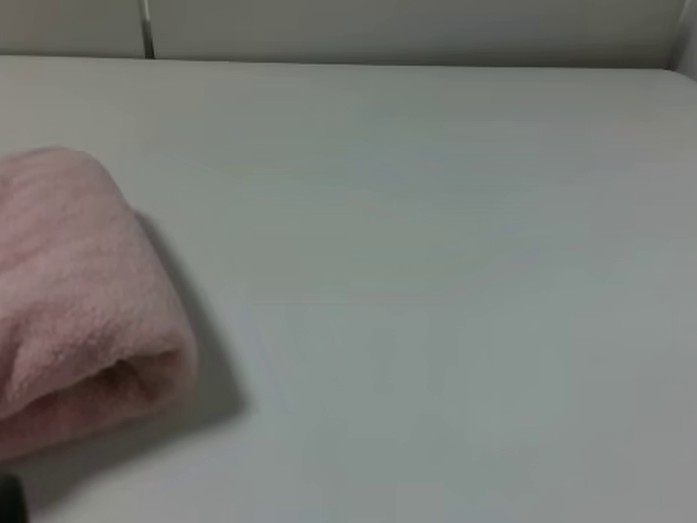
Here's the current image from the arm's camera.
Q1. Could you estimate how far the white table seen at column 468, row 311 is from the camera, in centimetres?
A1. 50.3 centimetres

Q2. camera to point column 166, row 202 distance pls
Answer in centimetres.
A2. 55.2 centimetres

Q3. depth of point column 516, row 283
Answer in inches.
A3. 20.5 inches

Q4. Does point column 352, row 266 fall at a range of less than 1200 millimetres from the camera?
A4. yes

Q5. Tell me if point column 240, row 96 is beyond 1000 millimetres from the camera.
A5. no

